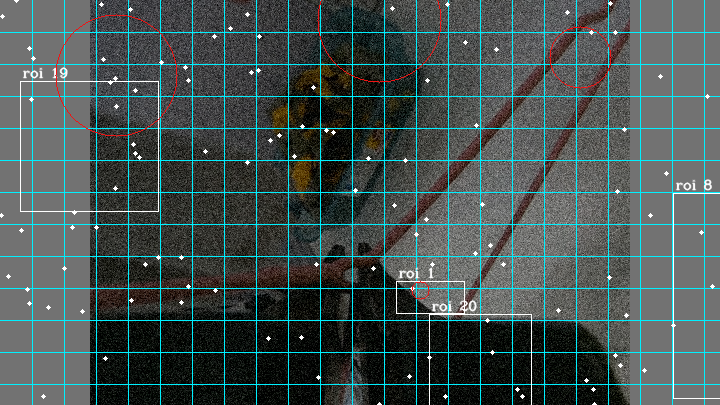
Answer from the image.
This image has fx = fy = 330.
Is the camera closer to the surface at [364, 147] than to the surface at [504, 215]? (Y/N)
N
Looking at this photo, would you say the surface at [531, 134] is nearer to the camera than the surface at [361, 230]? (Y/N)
Y
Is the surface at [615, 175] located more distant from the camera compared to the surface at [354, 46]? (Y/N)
N
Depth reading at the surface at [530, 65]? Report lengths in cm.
Approximately 35.8cm
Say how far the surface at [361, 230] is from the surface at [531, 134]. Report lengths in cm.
Approximately 30.1cm
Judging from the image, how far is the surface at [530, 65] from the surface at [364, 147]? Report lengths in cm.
Approximately 22.1cm
